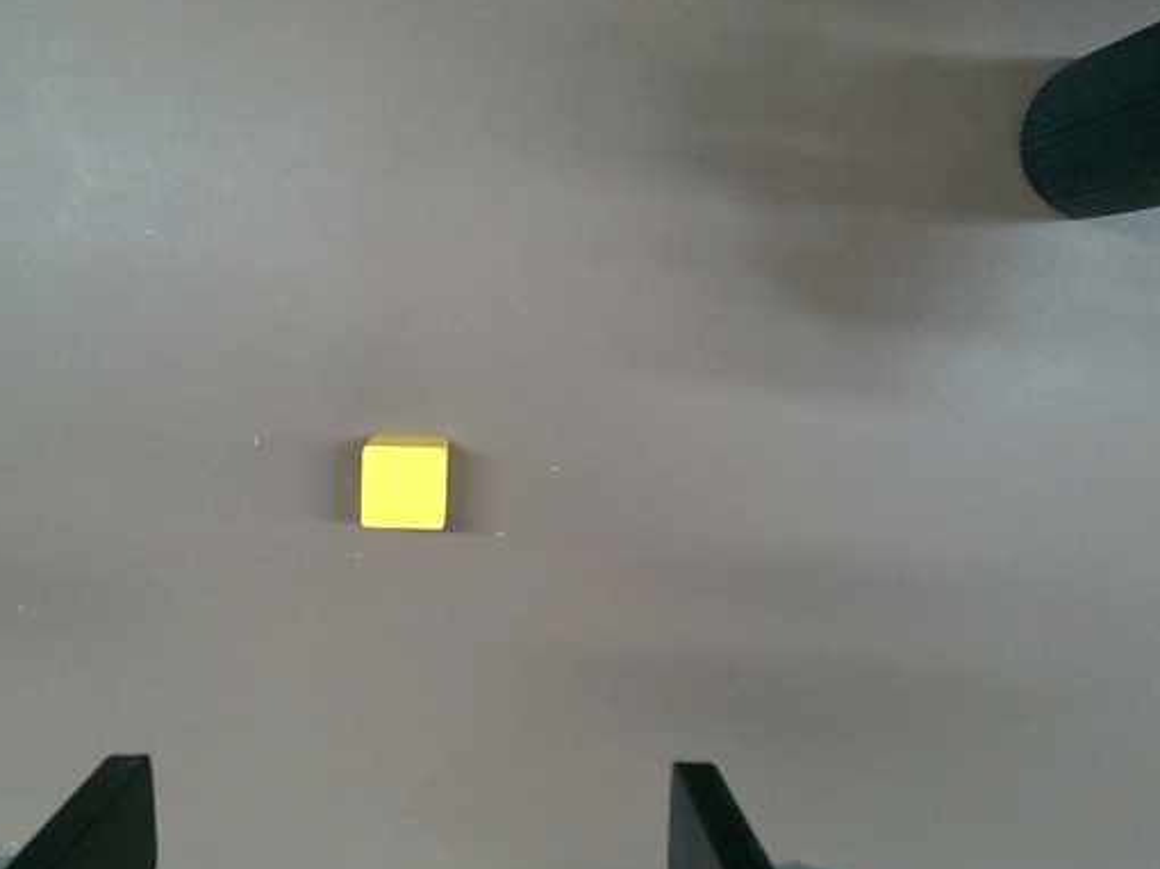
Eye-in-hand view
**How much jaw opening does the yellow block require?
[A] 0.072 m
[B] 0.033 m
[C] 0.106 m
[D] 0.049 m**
D

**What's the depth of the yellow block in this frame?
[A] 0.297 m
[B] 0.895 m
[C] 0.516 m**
C

